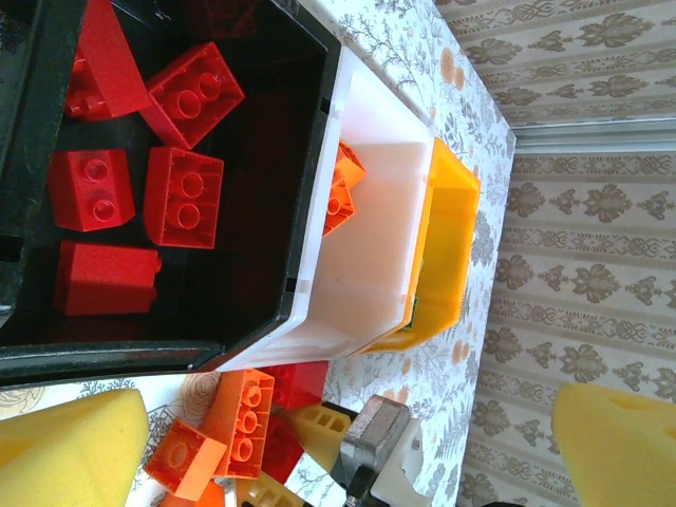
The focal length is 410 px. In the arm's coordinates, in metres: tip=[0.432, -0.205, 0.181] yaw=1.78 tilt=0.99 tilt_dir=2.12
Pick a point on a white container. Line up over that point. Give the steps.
White container: pixel (357, 280)
Going straight down, the gripper lands at: (73, 307)
Gap right in the image ≈ 0.184 m
Gap up in the image ≈ -0.022 m (measured parallel to the ground, though from here the point appears above the landing spot)
Image right, in the arm's axes = (cos(yaw), sin(yaw)) = (cos(1.78), sin(1.78)) = (-0.208, 0.978)
Image up, in the arm's axes = (-sin(yaw), cos(yaw)) = (-0.978, -0.208)
Move = gap right × image right + gap up × image up = 0.184 × (-0.208, 0.978) + (-0.022) × (-0.978, -0.208) = (-0.017, 0.185) m
Target = tip + move = (0.432, -0.205) + (-0.017, 0.185) = (0.415, -0.020) m
Length of the move = √((-0.017)² + 0.185²) = 0.186 m
Lined up already (within 0.02 m)? 0.186 ≥ 0.02, so no
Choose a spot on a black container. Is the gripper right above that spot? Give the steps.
Black container: pixel (224, 296)
Going straight down, the gripper lands at: (73, 307)
Gap right in the image ≈ 0.062 m
Gap up in the image ≈ -0.006 m (measured parallel to the ground, though from here the point appears above the landing spot)
Image right, in the arm's axes = (cos(yaw), sin(yaw)) = (cos(1.78), sin(1.78)) = (-0.208, 0.978)
Image up, in the arm's axes = (-sin(yaw), cos(yaw)) = (-0.978, -0.208)
Move = gap right × image right + gap up × image up = 0.062 × (-0.208, 0.978) + (-0.006) × (-0.978, -0.208) = (-0.007, 0.062) m
Target = tip + move = (0.432, -0.205) + (-0.007, 0.062) = (0.425, -0.143) m
Length of the move = √((-0.007)² + 0.062²) = 0.062 m
Lined up (within 0.02 m)? 0.062 ≥ 0.02, so no
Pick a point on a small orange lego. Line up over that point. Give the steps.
Small orange lego: pixel (186, 458)
Going straight down, the gripper lands at: (73, 307)
Gap right in the image ≈ 0.045 m
Gap up in the image ≈ -0.098 m
Image right, in the arm's axes = (cos(yaw), sin(yaw)) = (cos(1.78), sin(1.78)) = (-0.208, 0.978)
Image up, in the arm's axes = (-sin(yaw), cos(yaw)) = (-0.978, -0.208)
Move = gap right × image right + gap up × image up = 0.045 × (-0.208, 0.978) + (-0.098) × (-0.978, -0.208) = (0.086, 0.064) m
Target = tip + move = (0.432, -0.205) + (0.086, 0.064) = (0.518, -0.141) m
Length of the move = √(0.086² + 0.064²) = 0.107 m
Lined up already (within 0.02 m)? 0.107 ≥ 0.02, so no
